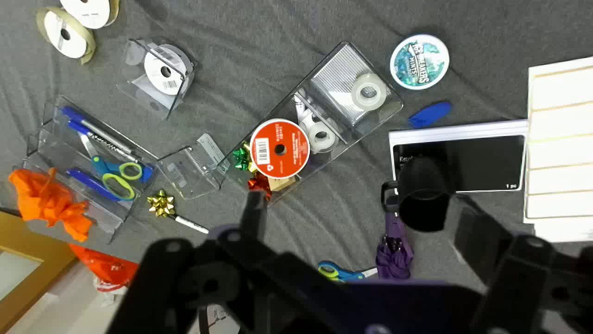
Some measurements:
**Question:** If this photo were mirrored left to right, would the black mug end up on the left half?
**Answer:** yes

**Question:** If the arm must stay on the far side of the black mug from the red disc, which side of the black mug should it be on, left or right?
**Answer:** right

